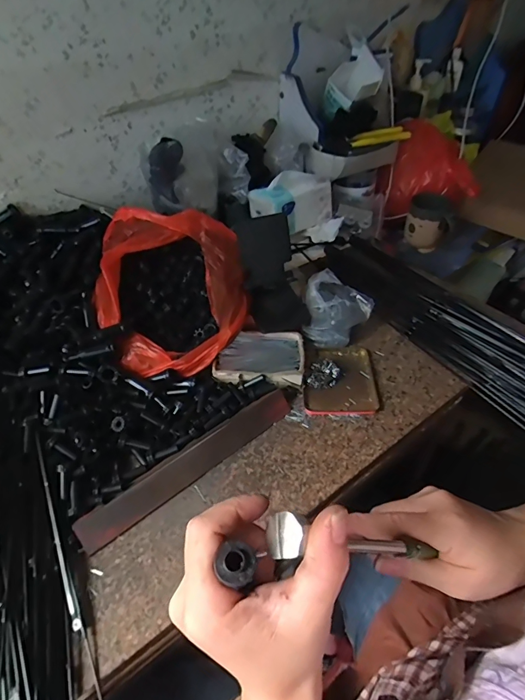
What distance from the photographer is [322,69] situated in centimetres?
91.9

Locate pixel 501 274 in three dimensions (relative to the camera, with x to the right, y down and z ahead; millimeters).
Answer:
(622, -196, 1068)

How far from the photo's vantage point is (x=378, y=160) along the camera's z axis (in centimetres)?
88.5

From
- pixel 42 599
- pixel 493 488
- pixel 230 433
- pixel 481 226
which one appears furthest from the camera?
pixel 493 488

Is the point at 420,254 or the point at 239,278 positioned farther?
the point at 420,254

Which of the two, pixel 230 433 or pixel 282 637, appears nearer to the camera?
pixel 282 637

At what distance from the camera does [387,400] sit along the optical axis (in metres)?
0.572

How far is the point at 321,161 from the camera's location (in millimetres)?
824

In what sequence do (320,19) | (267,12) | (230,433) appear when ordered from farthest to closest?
(320,19) → (267,12) → (230,433)

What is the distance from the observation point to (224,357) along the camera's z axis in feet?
1.988

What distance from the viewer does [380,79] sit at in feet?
2.824

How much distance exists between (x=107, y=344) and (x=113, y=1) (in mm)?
526

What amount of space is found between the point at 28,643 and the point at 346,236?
30.53 inches

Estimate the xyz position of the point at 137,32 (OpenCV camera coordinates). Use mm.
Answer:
(-201, -514, 668)

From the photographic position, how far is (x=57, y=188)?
2.396 ft

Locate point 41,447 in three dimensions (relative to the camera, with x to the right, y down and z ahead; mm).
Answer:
(-258, 114, 483)

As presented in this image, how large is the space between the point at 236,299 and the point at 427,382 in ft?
0.983

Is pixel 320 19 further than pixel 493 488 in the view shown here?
No

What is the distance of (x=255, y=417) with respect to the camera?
1.788 ft

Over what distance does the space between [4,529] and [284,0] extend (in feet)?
3.164

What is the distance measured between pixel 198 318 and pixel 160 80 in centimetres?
45.6

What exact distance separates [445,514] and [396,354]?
15.61 inches

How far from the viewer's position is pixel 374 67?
0.847 metres
